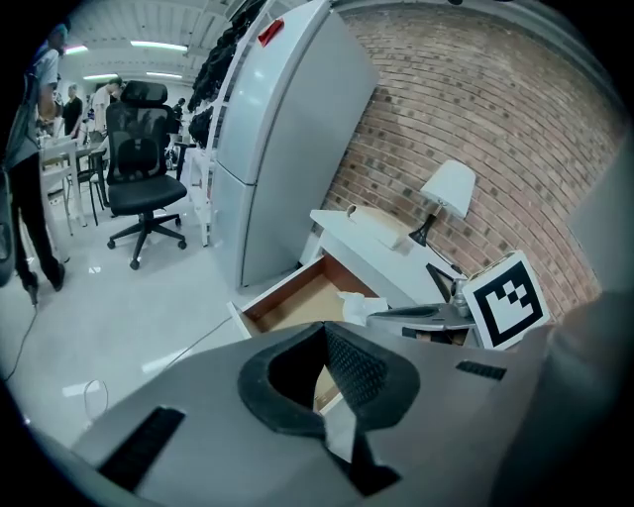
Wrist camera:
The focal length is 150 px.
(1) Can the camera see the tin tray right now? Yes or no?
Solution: No.
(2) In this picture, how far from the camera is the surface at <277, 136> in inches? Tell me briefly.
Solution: The camera is separated from the surface at <277, 136> by 18.6 inches.
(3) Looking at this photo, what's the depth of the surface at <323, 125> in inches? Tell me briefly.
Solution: Relative to the camera, the surface at <323, 125> sits at a depth of 22.4 inches.
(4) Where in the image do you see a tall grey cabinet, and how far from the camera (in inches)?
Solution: <288, 140>, 20.3 inches
